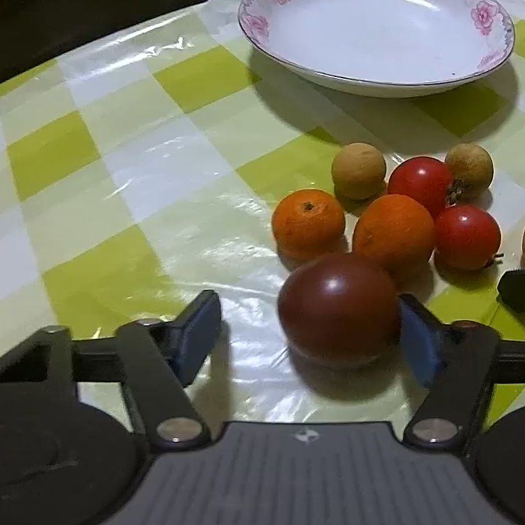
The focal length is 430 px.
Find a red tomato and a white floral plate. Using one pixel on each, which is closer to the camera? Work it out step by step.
Red tomato: pixel (424, 177), depth ~ 17.7 cm
White floral plate: pixel (362, 24), depth ~ 28.9 cm
Compare the depths: 17.7 < 28.9
Closer: red tomato
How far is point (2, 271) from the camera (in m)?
0.172
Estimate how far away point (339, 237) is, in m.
0.174
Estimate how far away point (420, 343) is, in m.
0.110
